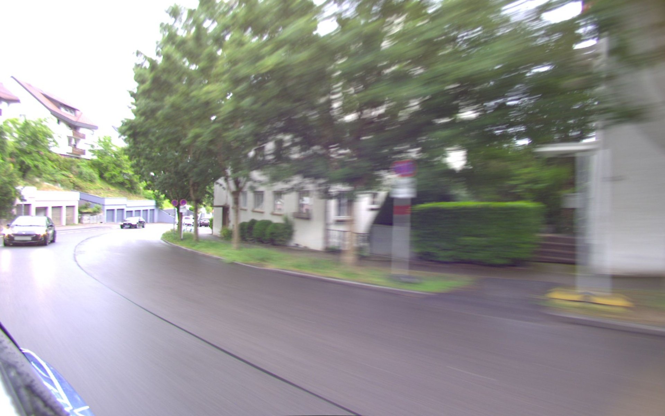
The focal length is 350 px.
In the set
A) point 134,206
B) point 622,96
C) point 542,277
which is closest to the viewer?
point 622,96

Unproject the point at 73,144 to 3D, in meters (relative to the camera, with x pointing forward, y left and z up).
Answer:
(57.34, 42.16, 10.05)

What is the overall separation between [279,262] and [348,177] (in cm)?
399

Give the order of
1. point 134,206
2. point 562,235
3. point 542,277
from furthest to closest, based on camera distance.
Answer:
1. point 134,206
2. point 562,235
3. point 542,277

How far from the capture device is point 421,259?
11.9 metres

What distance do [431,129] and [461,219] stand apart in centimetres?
390

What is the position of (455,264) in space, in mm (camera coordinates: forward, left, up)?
(10851, -4028, -1765)

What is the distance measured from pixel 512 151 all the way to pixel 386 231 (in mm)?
5022

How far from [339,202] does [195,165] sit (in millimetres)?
7701

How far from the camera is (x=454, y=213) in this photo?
10698 millimetres

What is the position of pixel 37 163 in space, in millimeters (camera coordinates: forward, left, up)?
(38351, 32211, 4637)

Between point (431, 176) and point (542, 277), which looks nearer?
point (431, 176)

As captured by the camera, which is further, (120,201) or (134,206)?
(134,206)

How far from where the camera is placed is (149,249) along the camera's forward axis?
17.3 metres

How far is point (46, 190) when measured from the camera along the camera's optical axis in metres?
41.5

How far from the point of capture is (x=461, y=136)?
7.36m

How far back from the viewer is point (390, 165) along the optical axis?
9465 mm

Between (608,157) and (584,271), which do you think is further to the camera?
(584,271)

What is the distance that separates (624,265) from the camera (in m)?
8.24

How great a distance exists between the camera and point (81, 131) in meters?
60.8

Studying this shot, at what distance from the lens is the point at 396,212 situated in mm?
13045

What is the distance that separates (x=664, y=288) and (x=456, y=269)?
445 centimetres

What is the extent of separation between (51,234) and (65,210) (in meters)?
30.8
